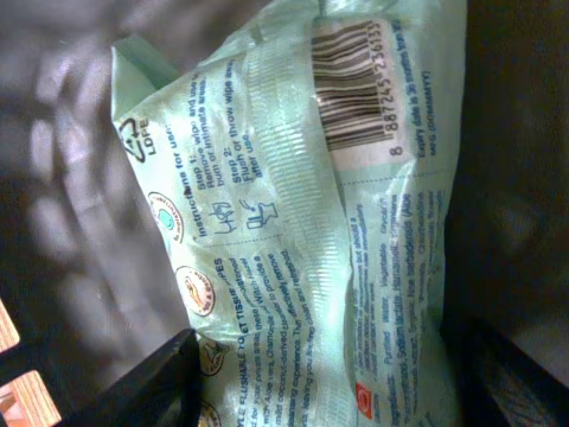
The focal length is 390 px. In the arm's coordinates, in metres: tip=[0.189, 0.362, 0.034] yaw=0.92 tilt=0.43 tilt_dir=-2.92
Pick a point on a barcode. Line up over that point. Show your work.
Barcode: at (360, 123)
Spot straight below the gripper: (337, 323)
Gap right in the image ~ 0.013 m
Gap up in the image ~ 0.054 m
Image right, in the arm's axes = (cos(yaw), sin(yaw)) = (cos(0.92), sin(0.92)) = (0.606, 0.796)
Image up, in the arm's axes = (-sin(yaw), cos(yaw)) = (-0.796, 0.606)
Move = gap right * image right + gap up * image up = 0.013 * (0.606, 0.796) + 0.054 * (-0.796, 0.606) = (-0.035, 0.043) m
Goal = tip + move = (0.189, 0.362) + (-0.035, 0.043) = (0.154, 0.405) m
Length of the move = sqrt((-0.035)**2 + 0.043**2) = 0.055 m
Lined up before the move (within 0.02 m)? 0.055 >= 0.02, so no
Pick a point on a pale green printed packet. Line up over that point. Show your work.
Pale green printed packet: at (337, 81)
Spot straight below the gripper: (337, 323)
Gap right in the image ~ 0.009 m
Gap up in the image ~ 0.061 m
Image right, in the arm's axes = (cos(yaw), sin(yaw)) = (cos(0.92), sin(0.92)) = (0.606, 0.796)
Image up, in the arm's axes = (-sin(yaw), cos(yaw)) = (-0.796, 0.606)
Move = gap right * image right + gap up * image up = 0.009 * (0.606, 0.796) + 0.061 * (-0.796, 0.606) = (-0.043, 0.044) m
Goal = tip + move = (0.189, 0.362) + (-0.043, 0.044) = (0.146, 0.406) m
Length of the move = sqrt((-0.043)**2 + 0.044**2) = 0.062 m
Lined up before the move (within 0.02 m)? 0.062 >= 0.02, so no
